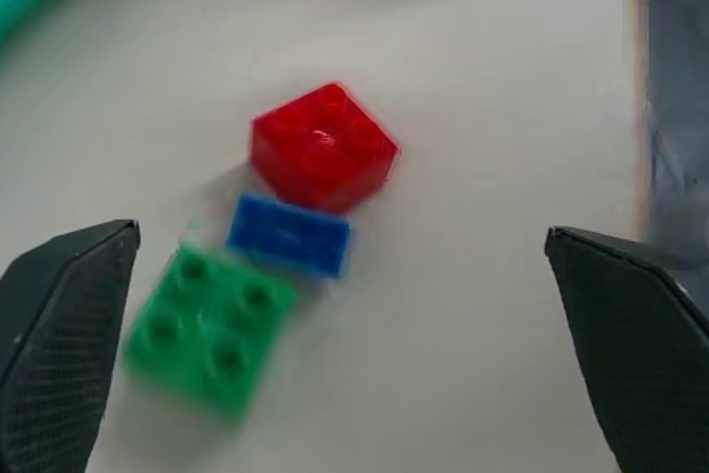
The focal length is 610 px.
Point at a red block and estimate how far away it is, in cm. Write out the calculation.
Location: (320, 150)
Opposite edges: (281, 107), (362, 198)
Apparent size = √((362 − 281)² + (198 − 107)²) = 122 px
True size ≈ 3.6 cm
Distance = focal length × true size ÷ apparent size = 610 × 3.6 ÷ 122 = 18.0 cm
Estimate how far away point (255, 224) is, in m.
0.168
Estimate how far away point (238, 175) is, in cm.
18.9
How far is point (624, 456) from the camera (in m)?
0.078
